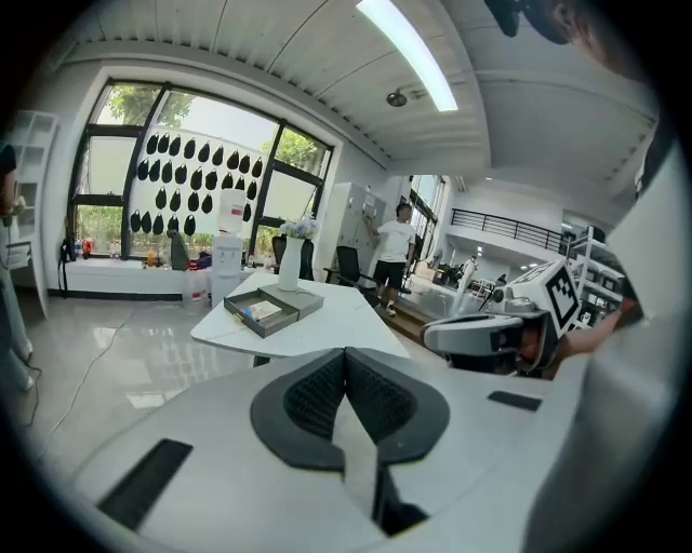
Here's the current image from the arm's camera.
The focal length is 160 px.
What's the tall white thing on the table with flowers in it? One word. Vase
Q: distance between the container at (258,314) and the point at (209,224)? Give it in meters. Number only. 2.0
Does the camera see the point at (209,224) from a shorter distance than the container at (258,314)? Nope
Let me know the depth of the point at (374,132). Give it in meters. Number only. 2.2
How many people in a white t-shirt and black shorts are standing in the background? There is one.
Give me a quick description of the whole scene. It's a bright indoor workspace with a glossy floor, big black-framed windows and a white table in the middle. Rows of dark oval items hang in front of the window, and a few people are around the room. The black gripper jaws are at the bottom of the view.
